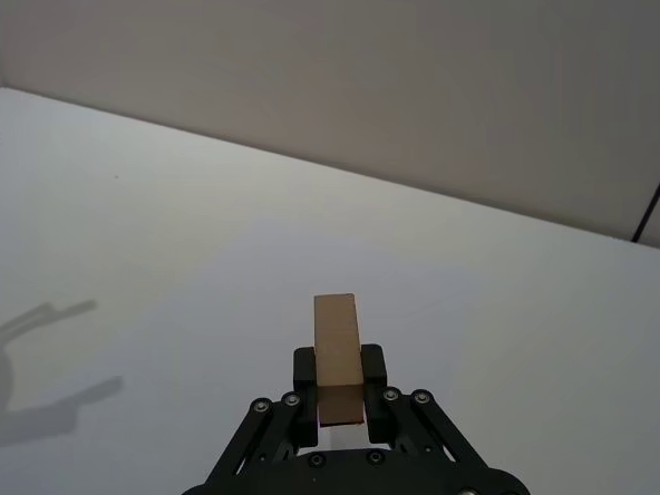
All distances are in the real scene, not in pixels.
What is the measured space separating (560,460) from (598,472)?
0.019 metres

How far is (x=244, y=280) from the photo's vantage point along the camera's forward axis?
0.346m

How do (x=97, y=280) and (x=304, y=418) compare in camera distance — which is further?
(x=97, y=280)

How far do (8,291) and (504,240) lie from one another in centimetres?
41.3

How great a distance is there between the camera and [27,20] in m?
0.652

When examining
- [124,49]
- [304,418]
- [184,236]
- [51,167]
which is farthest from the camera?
[124,49]

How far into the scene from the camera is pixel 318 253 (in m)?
0.377

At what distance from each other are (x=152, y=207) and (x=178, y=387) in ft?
0.697

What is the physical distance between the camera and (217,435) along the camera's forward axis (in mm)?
247

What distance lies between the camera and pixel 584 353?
11.71 inches

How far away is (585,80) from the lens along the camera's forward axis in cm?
38.5

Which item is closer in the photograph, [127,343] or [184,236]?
[127,343]

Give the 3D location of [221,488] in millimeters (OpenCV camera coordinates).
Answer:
(-25, 57, 102)

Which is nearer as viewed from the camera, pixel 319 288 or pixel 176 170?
pixel 319 288

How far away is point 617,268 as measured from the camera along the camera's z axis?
37.5 cm

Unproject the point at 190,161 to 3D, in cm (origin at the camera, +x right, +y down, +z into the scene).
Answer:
(-16.3, -10.1, 50.9)

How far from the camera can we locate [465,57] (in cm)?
42.3

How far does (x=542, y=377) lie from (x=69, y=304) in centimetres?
33.4

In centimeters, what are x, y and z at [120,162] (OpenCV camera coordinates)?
(-23.9, -9.8, 49.9)

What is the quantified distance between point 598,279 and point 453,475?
12.71 inches

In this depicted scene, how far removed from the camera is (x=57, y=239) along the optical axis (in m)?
0.379

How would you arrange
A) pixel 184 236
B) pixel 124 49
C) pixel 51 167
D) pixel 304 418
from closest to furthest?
pixel 304 418 < pixel 184 236 < pixel 51 167 < pixel 124 49

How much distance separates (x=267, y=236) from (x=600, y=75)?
325 millimetres
